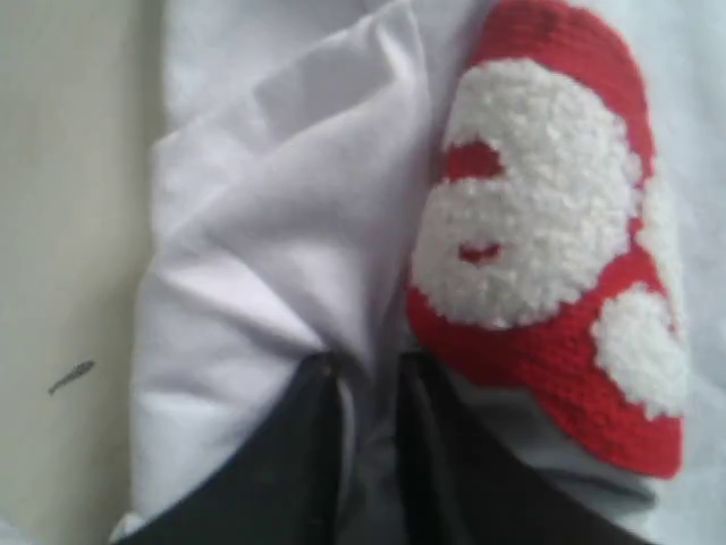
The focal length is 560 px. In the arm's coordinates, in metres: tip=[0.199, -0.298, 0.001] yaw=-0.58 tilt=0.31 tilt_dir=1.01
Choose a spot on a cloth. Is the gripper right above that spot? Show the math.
Cloth: pixel (298, 161)
Where the gripper would land: (368, 395)
Offset right in the image ≈ -0.014 m
Offset up in the image ≈ 0.049 m
Image right, in the arm's axes = (cos(yaw), sin(yaw)) = (cos(-0.58), sin(-0.58)) = (0.836, -0.548)
Image up, in the arm's axes = (-sin(yaw), cos(yaw)) = (0.548, 0.836)
Move = offset right × image right + offset up × image up = -0.014 × (0.836, -0.548) + 0.049 × (0.548, 0.836) = (0.015, 0.049) m
New position = tip + move = (0.199, -0.298) + (0.015, 0.049) = (0.214, -0.249) m
Length of the move = √(0.015² + 0.049²) = 0.051 m
Lined up (within 0.02 m)? 0.051 ≥ 0.02, so no
